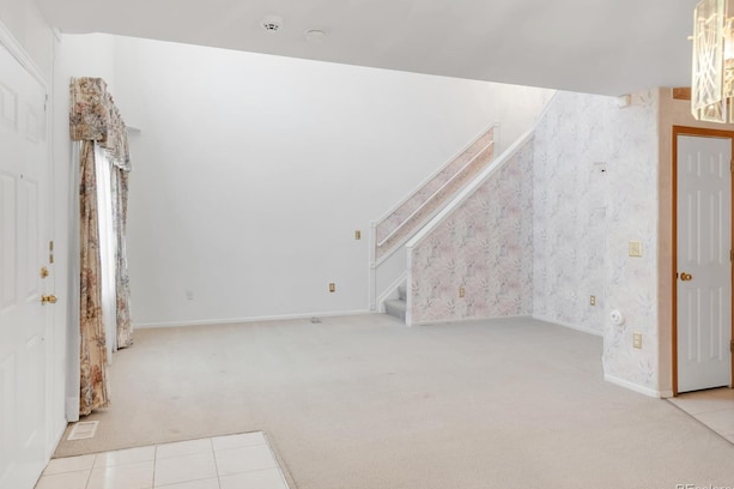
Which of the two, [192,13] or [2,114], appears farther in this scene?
[192,13]

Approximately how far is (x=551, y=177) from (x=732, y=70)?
218 inches

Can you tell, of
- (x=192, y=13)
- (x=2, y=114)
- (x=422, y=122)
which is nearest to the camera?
(x=2, y=114)

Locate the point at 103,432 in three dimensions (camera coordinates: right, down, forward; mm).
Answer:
(-1674, 1191, 3307)

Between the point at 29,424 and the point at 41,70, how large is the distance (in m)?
1.80

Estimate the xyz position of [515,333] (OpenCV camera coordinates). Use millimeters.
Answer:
(1801, 1081, 6275)

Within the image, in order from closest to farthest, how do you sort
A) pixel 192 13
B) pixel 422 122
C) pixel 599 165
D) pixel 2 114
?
pixel 2 114 → pixel 192 13 → pixel 599 165 → pixel 422 122

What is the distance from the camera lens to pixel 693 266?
160 inches

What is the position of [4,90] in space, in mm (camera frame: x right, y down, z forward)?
(-1495, -634, 2146)

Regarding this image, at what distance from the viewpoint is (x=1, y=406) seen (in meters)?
2.10

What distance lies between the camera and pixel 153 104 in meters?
6.58

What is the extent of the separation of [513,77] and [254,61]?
434 cm

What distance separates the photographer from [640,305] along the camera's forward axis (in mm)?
4093

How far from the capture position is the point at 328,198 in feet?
24.3

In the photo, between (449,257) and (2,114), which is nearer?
(2,114)

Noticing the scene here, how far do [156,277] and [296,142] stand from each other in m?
2.58

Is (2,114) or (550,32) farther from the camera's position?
(550,32)

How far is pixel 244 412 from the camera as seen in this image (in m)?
3.65

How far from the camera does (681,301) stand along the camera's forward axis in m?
4.03

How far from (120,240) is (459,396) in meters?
3.97

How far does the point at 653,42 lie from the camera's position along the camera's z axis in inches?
118

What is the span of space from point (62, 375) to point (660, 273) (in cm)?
424

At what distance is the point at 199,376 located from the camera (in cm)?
453
